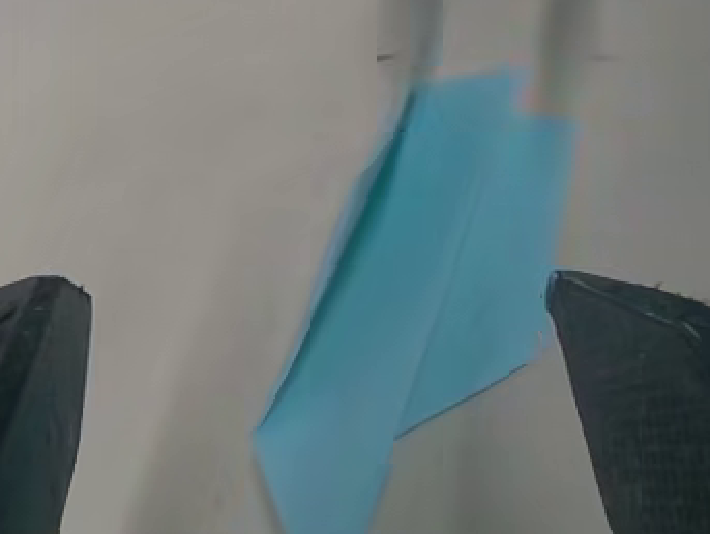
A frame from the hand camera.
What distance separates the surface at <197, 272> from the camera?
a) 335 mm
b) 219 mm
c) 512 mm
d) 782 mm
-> b) 219 mm
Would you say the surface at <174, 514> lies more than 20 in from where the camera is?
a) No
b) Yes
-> a) No
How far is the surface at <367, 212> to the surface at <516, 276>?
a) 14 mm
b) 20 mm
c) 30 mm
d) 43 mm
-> d) 43 mm
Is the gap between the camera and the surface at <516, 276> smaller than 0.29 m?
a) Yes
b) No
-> a) Yes
